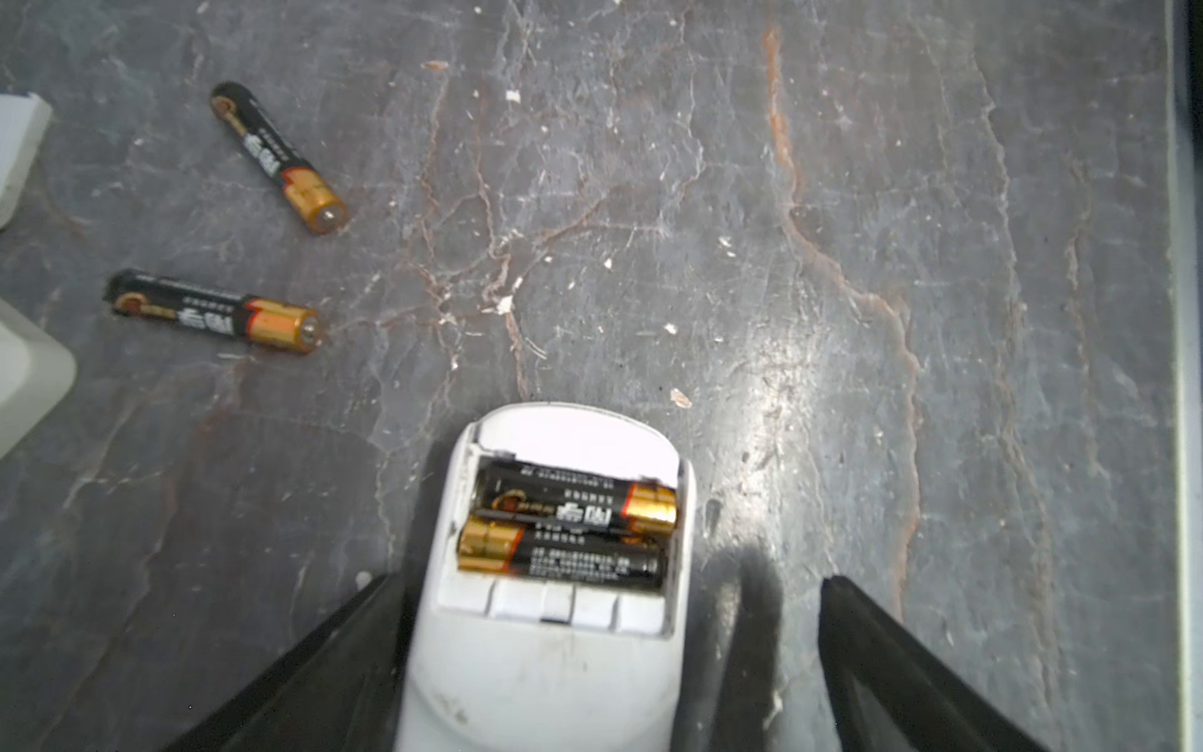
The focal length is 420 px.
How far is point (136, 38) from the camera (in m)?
0.12
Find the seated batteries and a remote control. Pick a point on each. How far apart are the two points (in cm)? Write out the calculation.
Seated batteries: at (572, 508), depth ≈ 9.1 cm
Remote control: at (547, 650), depth ≈ 8.3 cm
Gap across the image ≈ 2.4 cm
Depth gap = 9.1 - 8.3 = 0.8 cm
Total distance = √(gap across the image² + depth gap²) = √(2.4² + 0.8²) = 2.5 cm
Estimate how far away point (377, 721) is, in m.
0.09
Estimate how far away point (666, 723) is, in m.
0.09
